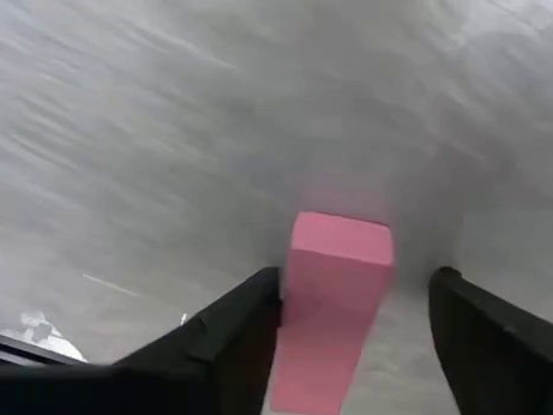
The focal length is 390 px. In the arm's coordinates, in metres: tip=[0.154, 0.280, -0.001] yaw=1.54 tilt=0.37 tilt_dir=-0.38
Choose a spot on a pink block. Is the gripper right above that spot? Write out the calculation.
Pink block: at (340, 256)
Where the gripper would land: (358, 281)
Gap right in the picture ~ -0.005 m
Gap up in the picture ~ 0.026 m
Picture right, in the arm's axes = (cos(yaw), sin(yaw)) = (cos(1.54), sin(1.54)) = (0.031, 1.000)
Picture up, in the arm's axes = (-sin(yaw), cos(yaw)) = (-1.000, 0.031)
Move = gap right * picture right + gap up * picture up = -0.005 * (0.031, 1.000) + 0.026 * (-1.000, 0.031) = (-0.026, -0.004) m
New position = tip + move = (0.154, 0.280) + (-0.026, -0.004) = (0.128, 0.276) m
Distance to move = sqrt((-0.026)**2 + (-0.004)**2) = 0.026 m
Lined up (within 0.02 m)? 0.026 >= 0.02, so no
